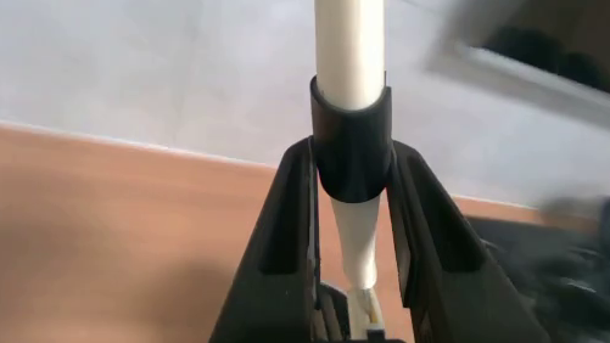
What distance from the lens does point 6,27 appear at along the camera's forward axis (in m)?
0.573

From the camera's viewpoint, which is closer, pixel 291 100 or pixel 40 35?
pixel 40 35

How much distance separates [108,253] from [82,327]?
10.9cm

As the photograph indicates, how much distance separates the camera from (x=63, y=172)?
2.025 ft

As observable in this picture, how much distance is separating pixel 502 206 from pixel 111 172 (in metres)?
0.974

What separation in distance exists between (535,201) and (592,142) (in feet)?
0.723

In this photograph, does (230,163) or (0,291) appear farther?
(230,163)

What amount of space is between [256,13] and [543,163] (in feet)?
2.728

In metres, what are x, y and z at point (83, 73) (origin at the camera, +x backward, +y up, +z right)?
(-0.638, 0.156, -0.353)

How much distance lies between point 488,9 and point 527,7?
0.430ft

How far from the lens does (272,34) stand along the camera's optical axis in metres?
0.645

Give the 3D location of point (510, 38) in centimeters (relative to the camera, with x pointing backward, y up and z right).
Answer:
(-60.5, 21.0, 32.4)

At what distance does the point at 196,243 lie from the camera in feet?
1.991

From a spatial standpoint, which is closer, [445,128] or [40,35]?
[40,35]

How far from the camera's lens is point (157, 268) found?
55.0 centimetres

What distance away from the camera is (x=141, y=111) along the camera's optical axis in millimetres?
701

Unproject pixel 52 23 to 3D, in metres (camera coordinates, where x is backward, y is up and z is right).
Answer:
(-0.580, 0.214, -0.365)

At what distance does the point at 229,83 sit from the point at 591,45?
0.615 metres

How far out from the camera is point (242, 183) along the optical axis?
0.760 m

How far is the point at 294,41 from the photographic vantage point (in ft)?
2.168

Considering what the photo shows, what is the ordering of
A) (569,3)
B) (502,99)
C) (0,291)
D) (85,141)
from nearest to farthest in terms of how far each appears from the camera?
1. (0,291)
2. (569,3)
3. (85,141)
4. (502,99)

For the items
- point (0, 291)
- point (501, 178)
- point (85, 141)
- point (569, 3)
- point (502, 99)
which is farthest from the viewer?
point (501, 178)

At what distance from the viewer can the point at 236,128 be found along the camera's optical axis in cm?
75.9
